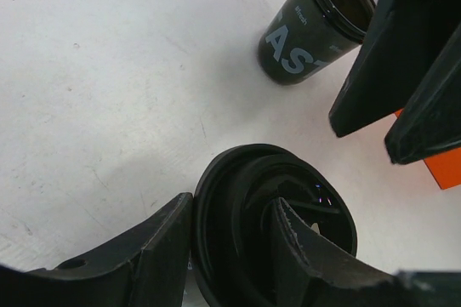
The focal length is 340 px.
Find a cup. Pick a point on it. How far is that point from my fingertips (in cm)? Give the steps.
Where the fingertips would meet: pixel (230, 204), depth ≈ 14.9 cm
Cup: pixel (323, 20), depth ≈ 27.7 cm
Forward = object depth − fingertip depth = 27.7 − 14.9 = 12.8 cm
Right of the fingertips ≈ 7.3 cm
Down from the fingertips ≈ -13.7 cm
Total distance = √(forward² + right² + down²) = √(12.8² + 7.3² + (-13.7)²) = 20.1 cm
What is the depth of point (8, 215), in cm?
17.7
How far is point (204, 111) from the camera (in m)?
0.279
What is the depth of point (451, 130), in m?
0.122
